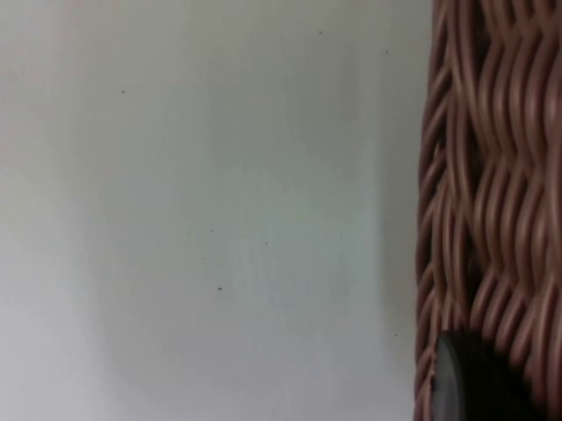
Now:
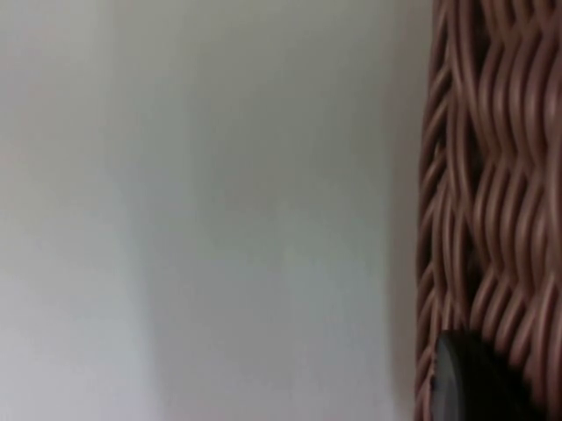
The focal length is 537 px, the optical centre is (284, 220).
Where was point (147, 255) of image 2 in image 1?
out of view
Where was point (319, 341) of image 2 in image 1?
[276, 49]
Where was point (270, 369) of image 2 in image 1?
[227, 72]
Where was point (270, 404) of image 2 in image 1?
[230, 109]
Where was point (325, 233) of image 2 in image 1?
out of view
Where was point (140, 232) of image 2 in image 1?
out of view
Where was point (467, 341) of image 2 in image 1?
on the gripper
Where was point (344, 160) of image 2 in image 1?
out of view
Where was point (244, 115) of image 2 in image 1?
out of view
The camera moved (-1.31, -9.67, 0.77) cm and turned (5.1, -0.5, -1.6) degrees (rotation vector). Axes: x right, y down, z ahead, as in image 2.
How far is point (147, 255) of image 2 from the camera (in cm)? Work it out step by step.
Same point in image 1: out of view, so can't triangulate
Depth by eye ≈ 18.5 cm
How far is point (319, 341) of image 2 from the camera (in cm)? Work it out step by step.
Same point in image 1: (276, 49)
Lens distortion: small
Corrected for the turn = (276, 49) rotated by (-5.1, 0.5, 1.6) degrees = (285, 100)
Parallax in y = 100 − 341 = -241 px
Pixels from centre = 100 − 220 = -120 px
Depth = (focal length × move down − pixels from centre × move ahead) / parallax = (537 × (-9.67) − (-120) × 0.77) / (-241) = (-5192.79 − (-92.4)) / (-241) = -5100.39 / (-241) = 21.2 cm
